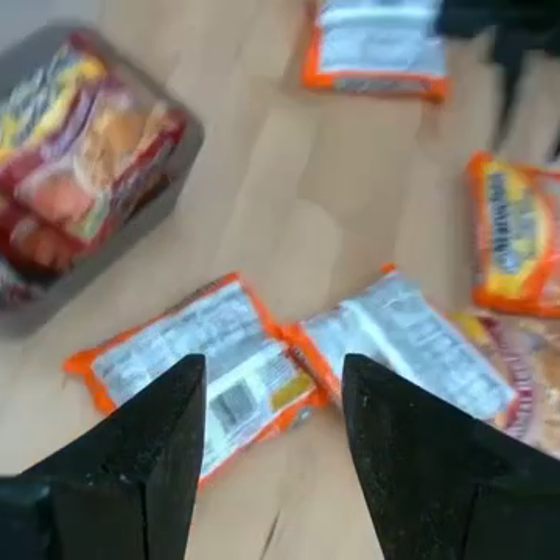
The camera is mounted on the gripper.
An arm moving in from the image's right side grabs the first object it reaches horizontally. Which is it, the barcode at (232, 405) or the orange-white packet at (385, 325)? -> The orange-white packet
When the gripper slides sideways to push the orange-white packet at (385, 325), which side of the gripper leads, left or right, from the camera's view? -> Right
